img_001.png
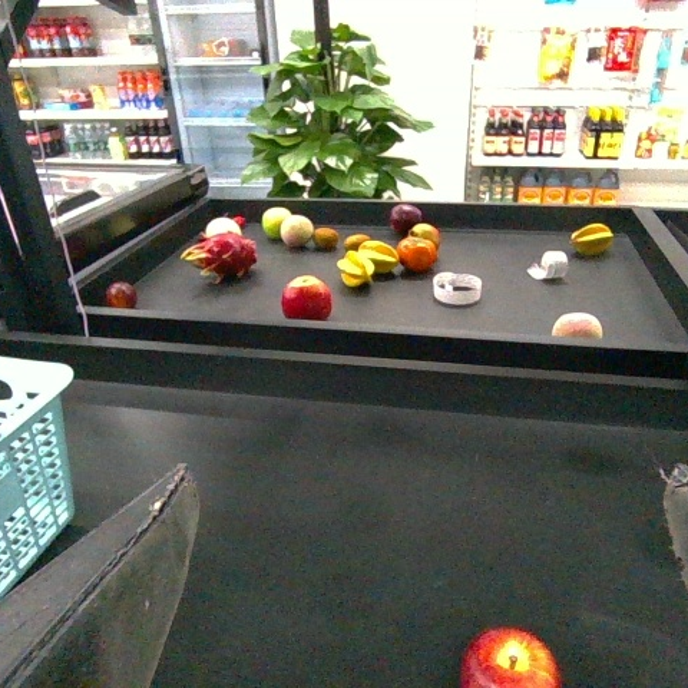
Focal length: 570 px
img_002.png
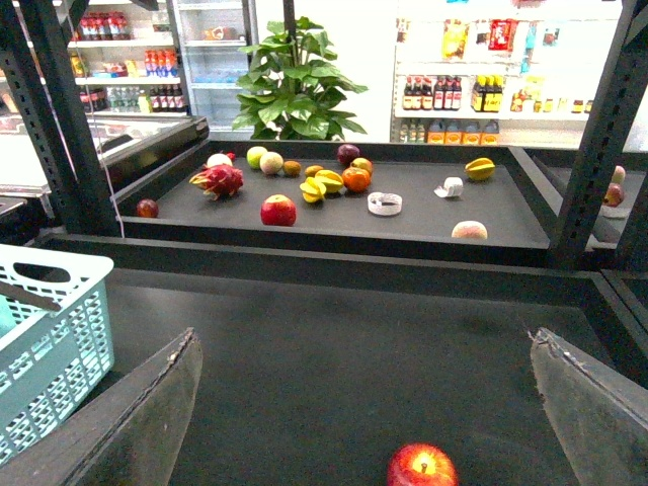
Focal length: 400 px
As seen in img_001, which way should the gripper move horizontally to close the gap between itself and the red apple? right
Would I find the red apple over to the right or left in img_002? right
